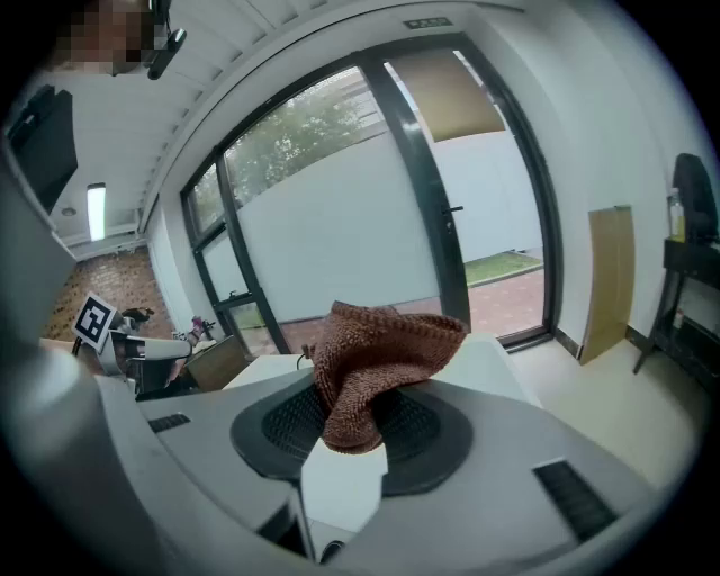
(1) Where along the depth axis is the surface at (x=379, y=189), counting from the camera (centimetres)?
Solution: 99.4 cm.
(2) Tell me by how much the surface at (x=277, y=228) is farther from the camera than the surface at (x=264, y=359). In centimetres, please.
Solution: 23.4 cm.
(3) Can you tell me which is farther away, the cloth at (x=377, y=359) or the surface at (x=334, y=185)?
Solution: The surface at (x=334, y=185).
